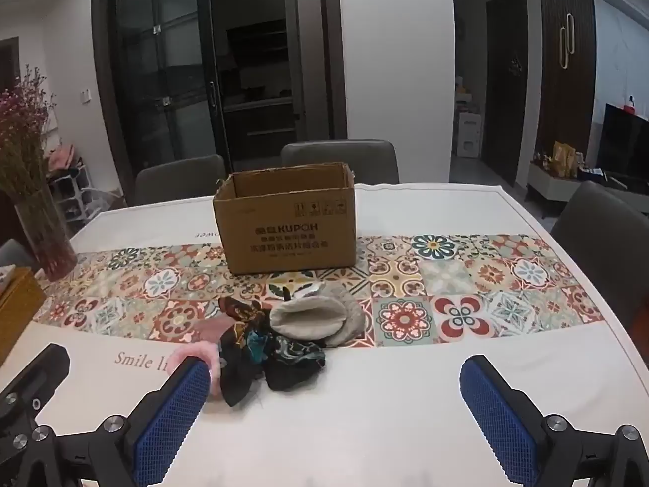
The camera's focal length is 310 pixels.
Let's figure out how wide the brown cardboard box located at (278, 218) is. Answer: 9.0 in.
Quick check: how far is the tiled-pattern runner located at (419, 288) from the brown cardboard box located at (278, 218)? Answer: 10.1 in.
